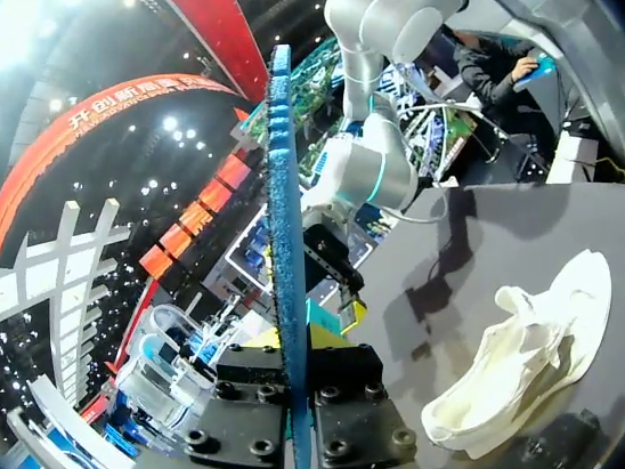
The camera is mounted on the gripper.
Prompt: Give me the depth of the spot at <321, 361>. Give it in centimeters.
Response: 7.6 centimeters.

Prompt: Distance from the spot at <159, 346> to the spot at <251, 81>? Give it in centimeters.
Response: 702.3 centimeters.

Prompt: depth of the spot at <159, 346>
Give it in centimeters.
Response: 510.4 centimeters.

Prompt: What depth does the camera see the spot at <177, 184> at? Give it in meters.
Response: 5.220 meters.

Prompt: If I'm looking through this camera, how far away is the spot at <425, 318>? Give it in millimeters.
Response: 445 millimeters.

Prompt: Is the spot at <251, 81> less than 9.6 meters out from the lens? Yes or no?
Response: Yes.

